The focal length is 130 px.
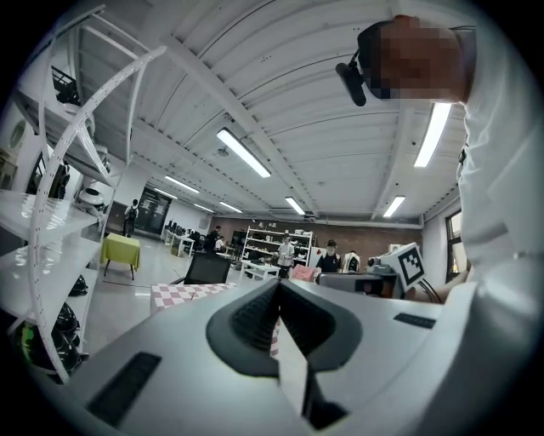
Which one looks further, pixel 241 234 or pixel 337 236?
pixel 241 234

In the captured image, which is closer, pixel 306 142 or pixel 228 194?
pixel 306 142

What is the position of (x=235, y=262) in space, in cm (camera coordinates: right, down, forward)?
(-161.1, 187.2, 506.0)

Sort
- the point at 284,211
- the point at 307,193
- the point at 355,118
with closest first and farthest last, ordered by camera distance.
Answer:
the point at 355,118 → the point at 307,193 → the point at 284,211

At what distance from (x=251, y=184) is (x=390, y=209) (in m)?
3.833

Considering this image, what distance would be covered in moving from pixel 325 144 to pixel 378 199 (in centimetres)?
212.9

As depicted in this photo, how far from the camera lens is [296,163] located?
245.0 cm

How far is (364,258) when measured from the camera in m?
3.734

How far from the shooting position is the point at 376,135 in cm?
135.4

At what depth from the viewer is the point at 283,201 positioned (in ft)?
15.329

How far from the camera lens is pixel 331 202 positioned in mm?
3831

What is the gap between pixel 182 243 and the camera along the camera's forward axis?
15.045ft

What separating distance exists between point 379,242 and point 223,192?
6.033m

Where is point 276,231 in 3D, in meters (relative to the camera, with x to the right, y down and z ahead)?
(0.121, 0.580, 5.463)

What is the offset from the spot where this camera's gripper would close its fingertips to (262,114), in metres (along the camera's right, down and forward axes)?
(-0.172, -1.510, 1.419)

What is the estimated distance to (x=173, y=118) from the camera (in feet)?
5.316

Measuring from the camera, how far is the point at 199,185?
4599mm

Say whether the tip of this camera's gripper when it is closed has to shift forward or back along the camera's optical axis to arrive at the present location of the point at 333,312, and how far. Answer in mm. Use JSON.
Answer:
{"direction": "back", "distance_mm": 53}

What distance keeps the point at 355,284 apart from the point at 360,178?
294.2 cm

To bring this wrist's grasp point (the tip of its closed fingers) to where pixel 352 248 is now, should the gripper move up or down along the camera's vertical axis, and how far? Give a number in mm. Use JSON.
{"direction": "down", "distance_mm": 1012}

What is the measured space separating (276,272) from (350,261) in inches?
82.95

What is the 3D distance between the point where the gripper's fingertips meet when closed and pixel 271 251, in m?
5.047

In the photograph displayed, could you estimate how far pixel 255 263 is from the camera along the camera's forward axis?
9.701ft

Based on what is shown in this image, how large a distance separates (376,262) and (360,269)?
4.689 m

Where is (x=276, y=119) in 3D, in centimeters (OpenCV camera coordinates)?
(4.0, -140.0, 157.9)

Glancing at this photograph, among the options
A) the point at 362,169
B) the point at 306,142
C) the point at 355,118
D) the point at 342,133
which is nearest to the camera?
the point at 355,118

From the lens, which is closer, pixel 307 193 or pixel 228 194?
pixel 307 193
